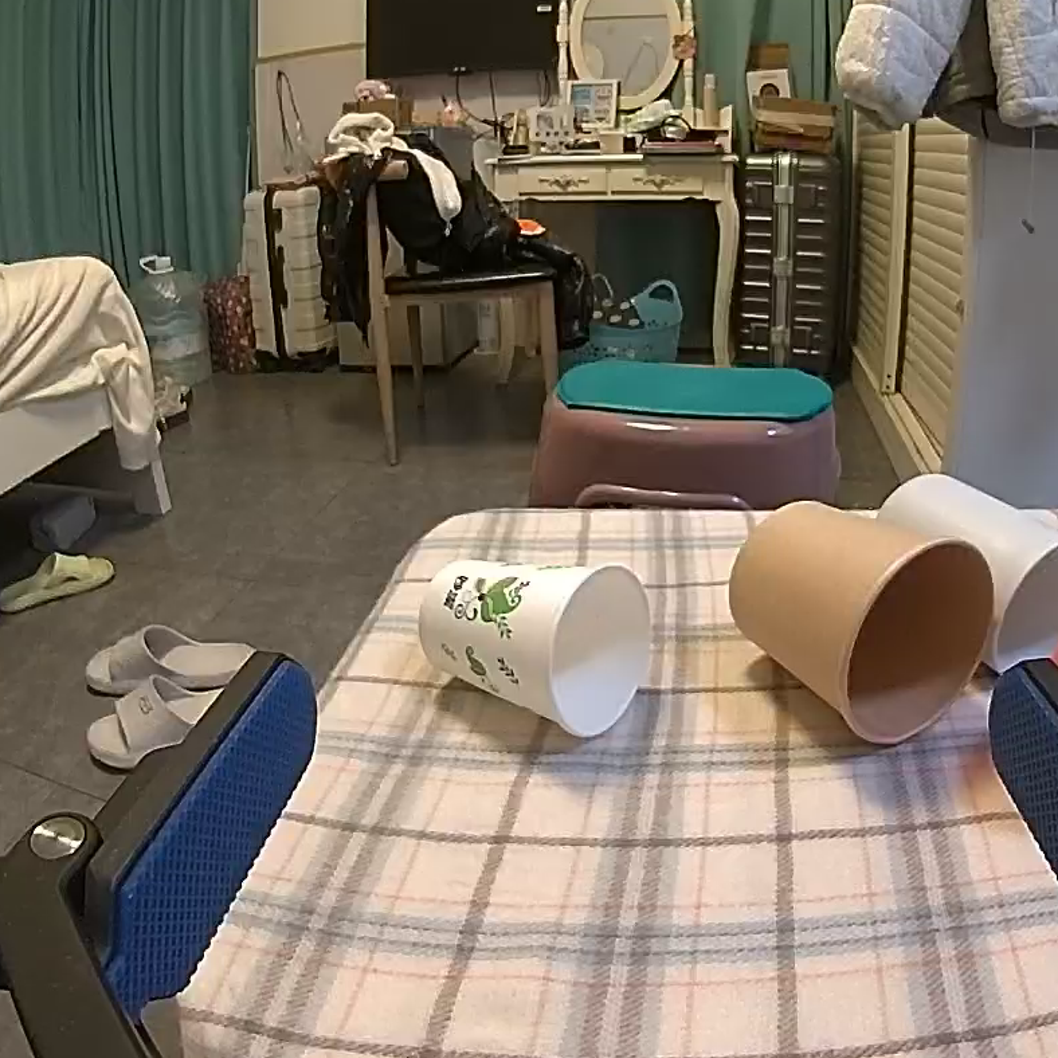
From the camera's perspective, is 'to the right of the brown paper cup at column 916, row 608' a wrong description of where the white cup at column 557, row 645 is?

yes

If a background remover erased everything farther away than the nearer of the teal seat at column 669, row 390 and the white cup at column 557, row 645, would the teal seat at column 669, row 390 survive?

no

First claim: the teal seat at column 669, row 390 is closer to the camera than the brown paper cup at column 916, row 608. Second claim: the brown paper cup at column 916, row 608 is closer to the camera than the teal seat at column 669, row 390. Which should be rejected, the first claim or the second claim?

the first claim

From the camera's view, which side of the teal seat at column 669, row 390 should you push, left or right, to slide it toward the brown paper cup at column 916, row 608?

left

